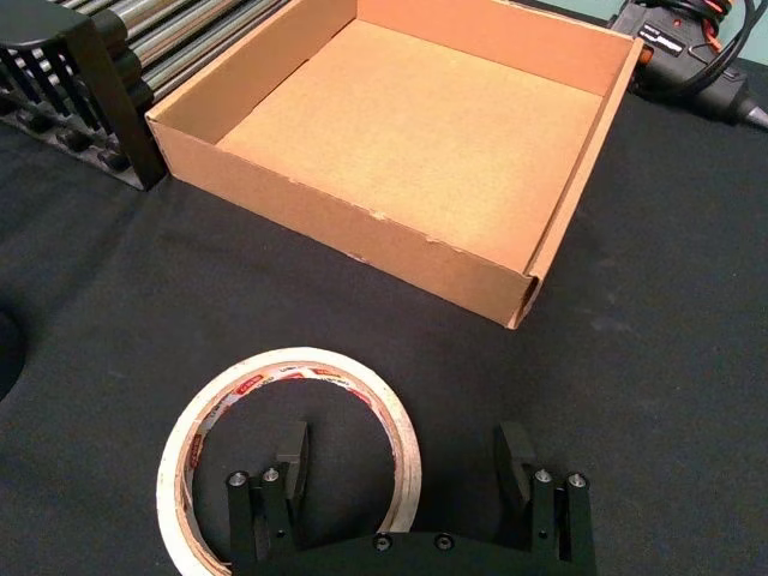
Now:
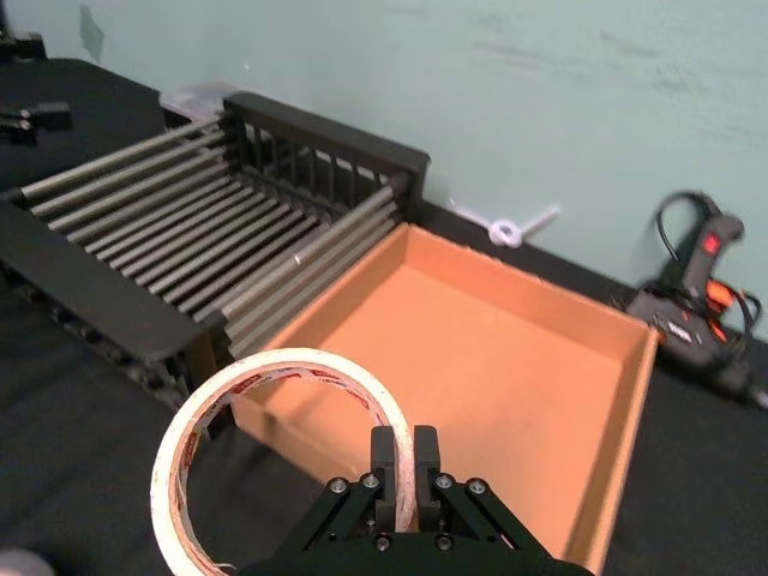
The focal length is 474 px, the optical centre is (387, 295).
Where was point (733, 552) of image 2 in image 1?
[702, 249]
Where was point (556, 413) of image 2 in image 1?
[525, 144]
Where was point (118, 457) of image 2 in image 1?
[48, 214]
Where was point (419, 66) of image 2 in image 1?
out of view
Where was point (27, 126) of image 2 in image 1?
out of view
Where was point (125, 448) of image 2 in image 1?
[55, 206]
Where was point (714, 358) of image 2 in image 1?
[704, 69]
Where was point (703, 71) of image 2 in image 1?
out of view
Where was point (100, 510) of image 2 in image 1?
[35, 259]
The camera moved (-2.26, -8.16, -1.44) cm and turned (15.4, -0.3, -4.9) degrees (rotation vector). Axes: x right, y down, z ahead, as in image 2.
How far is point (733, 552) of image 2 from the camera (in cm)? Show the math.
In image 1: (702, 249)
Lens distortion: small
With the camera's turn undone = (702, 249) rotated by (-15.4, 0.3, 4.9) degrees = (709, 405)
Parallax in y = 405 - 552 = -147 px
Pixels from centre = 405 - 295 = 110 px
Depth = (focal length * move down - pixels from centre * move ahead) / parallax = (474 * (-8.16) - 110 * (-1.44)) / (-147) = (-3867.84 - (-158.4)) / (-147) = -3709.44 / (-147) = 25.2 cm
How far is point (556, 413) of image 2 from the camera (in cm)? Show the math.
In image 1: (525, 144)
Lens distortion: small
With the camera's turn undone = (525, 144) rotated by (-15.4, 0.3, 4.9) degrees = (528, 288)
Parallax in y = 288 - 413 = -125 px
Pixels from centre = 288 - 295 = -7 px
Depth = (focal length * move down - pixels from centre * move ahead) / parallax = (474 * (-8.16) - (-7) * (-1.44)) / (-125) = (-3867.84 - 10.08) / (-125) = -3877.92 / (-125) = 31.0 cm
